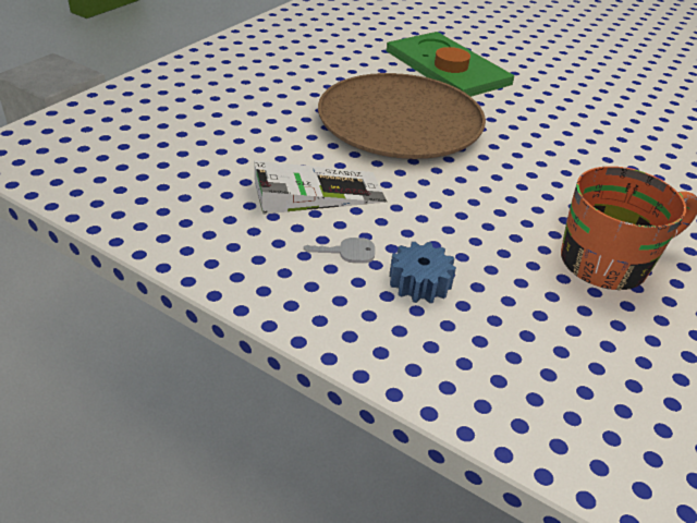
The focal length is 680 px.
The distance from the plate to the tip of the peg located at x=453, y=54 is 13 mm.
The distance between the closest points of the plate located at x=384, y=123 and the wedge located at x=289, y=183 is 18 mm.
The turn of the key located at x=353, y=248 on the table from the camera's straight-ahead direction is 86°.
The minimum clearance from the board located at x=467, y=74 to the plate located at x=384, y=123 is 8 mm.
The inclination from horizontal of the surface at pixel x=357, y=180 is 12°.
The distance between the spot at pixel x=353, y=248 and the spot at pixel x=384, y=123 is 194 mm.
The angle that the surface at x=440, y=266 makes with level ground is 0°.
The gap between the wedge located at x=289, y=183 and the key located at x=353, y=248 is 44 mm.
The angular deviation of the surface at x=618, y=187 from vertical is 4°.
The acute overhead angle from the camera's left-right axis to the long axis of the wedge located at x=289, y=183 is 14°.
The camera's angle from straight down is 50°.
